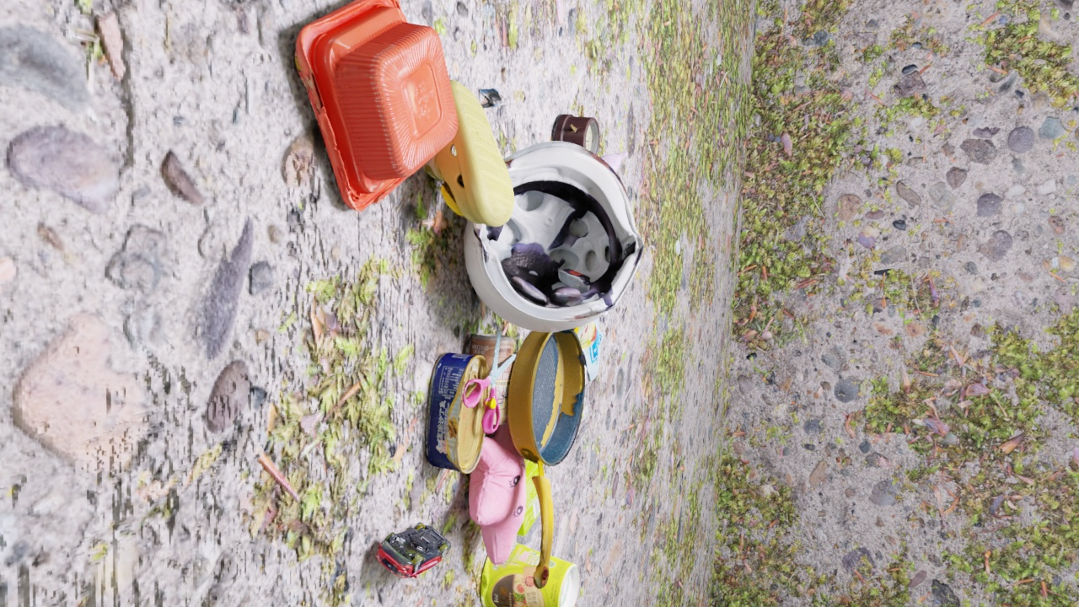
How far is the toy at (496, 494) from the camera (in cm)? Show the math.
Opposite edges: (499, 426), (498, 564)
Actual size parallel to the image plane ≈ 19.0 cm
Size in the image = √((499 - 498)² + (564 - 426)²) = 138 px
Focal length ≈ 770 px
Distance from the camera = focal length · actual size / size in the image = 770 · 19.0 / 138 = 106.0 cm
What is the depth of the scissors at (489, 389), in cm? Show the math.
Opposite edges: (499, 333), (485, 433)
Actual size parallel to the image plane ≈ 12.7 cm
Size in the image = √((499 - 485)² + (433 - 333)²) = 101 px
Distance from the camera = focal length · actual size / size in the image = 770 · 12.7 / 101 = 96.8 cm
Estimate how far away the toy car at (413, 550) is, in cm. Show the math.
Opposite edges: (433, 527), (391, 572)
Actual size parallel to the image plane ≈ 7.1 cm
Size in the image = √((433 - 391)² + (572 - 527)²) = 62 px
Distance from the camera = focal length · actual size / size in the image = 770 · 7.1 / 62 = 88.2 cm
